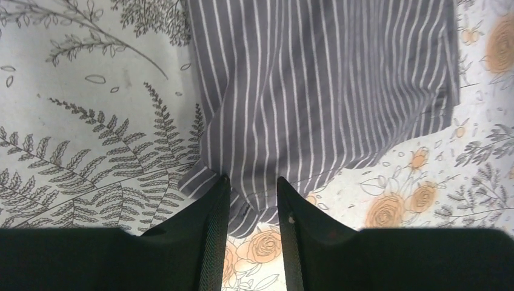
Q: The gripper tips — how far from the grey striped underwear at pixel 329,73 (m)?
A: 0.081 meters
